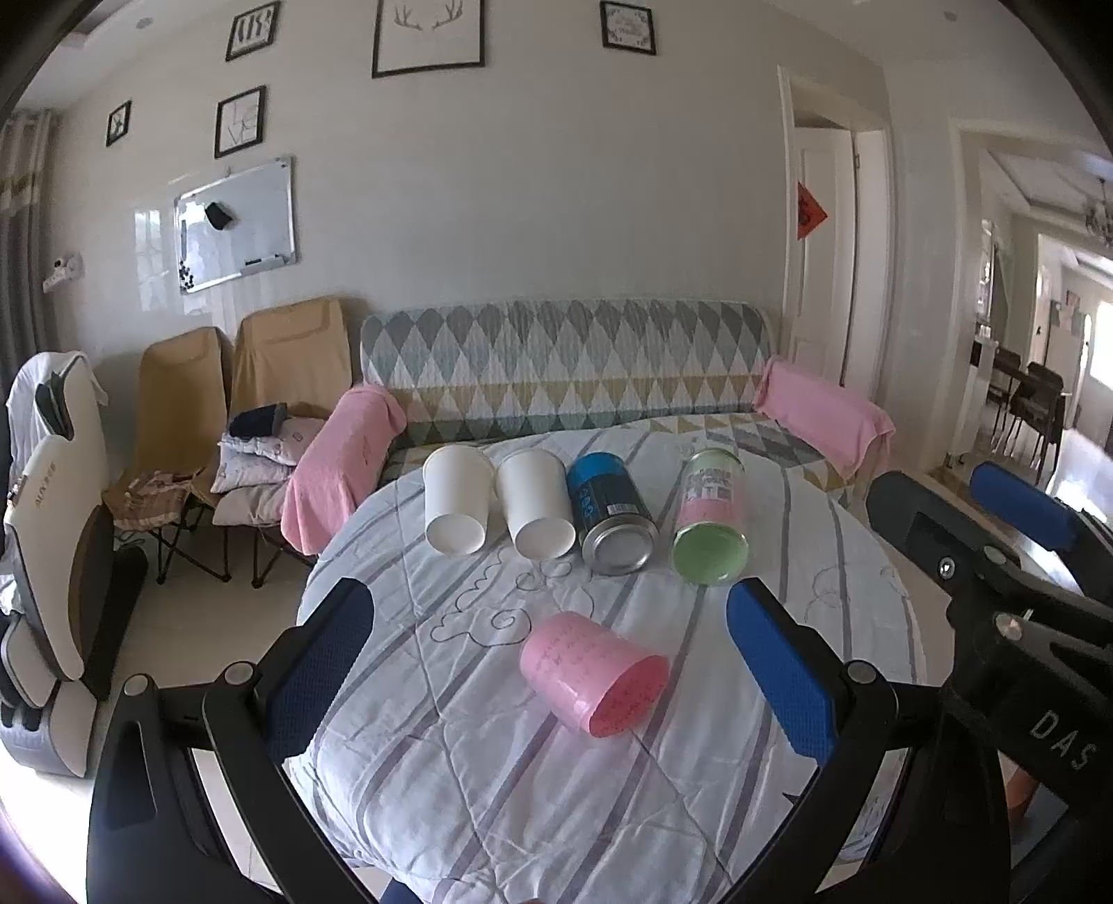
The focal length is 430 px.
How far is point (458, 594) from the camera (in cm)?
32.2
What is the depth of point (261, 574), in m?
1.255
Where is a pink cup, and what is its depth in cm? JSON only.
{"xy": [597, 679], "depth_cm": 19.4}
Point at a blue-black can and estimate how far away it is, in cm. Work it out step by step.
Location: (616, 532)
Endpoints: (575, 523), (643, 504)
Span in the image = √((643 - 575)² + (523 - 504)²) = 71 px
Real span ≈ 5.8 cm
Depth = focal length × real span / span in the image = 430 × 5.8 / 71 = 35.1 cm
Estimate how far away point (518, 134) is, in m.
1.218
